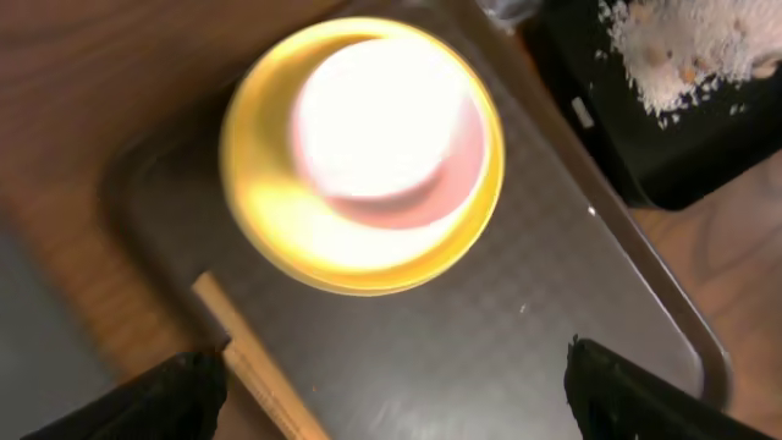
Question: How big is the gap between the gripper tips and the black tray at 433,361? Reply in plain English.
Answer: 19.5 cm.

